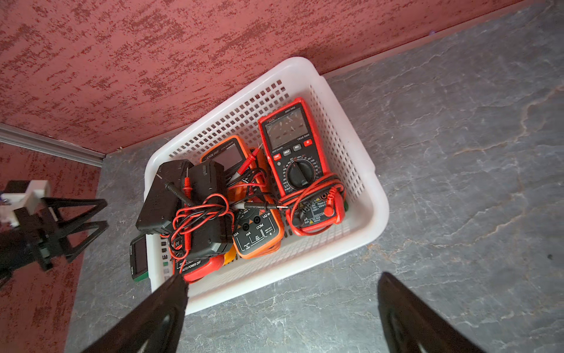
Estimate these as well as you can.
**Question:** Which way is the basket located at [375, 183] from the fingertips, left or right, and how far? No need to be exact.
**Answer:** right 10 cm

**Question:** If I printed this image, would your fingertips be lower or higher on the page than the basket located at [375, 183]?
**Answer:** lower

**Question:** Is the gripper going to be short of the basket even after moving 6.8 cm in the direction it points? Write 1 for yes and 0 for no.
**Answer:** 1

